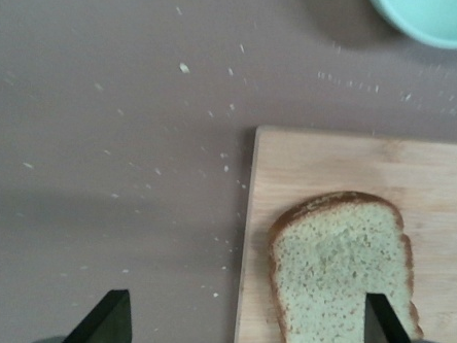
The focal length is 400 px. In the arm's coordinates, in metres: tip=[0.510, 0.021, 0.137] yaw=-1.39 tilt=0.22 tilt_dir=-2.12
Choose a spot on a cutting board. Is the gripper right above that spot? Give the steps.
Cutting board: at (447, 186)
Where the gripper would land: (230, 192)
Error right in the picture ≈ 0.165 m
Error up in the picture ≈ -0.004 m
Picture right, in the arm's axes = (cos(yaw), sin(yaw)) = (cos(-1.39), sin(-1.39)) = (0.180, -0.984)
Picture up, in the arm's axes = (-sin(yaw), cos(yaw)) = (0.984, 0.180)
Move = error right * picture right + error up * picture up = 0.165 * (0.180, -0.984) + (-0.004) * (0.984, 0.180) = (0.026, -0.163) m
Target = tip + move = (0.510, 0.021) + (0.026, -0.163) = (0.536, -0.142) m
Distance to move = sqrt(0.026^2 + (-0.163)^2) = 0.165 m
Lined up (within 0.02 m)? 0.165 >= 0.02, so no
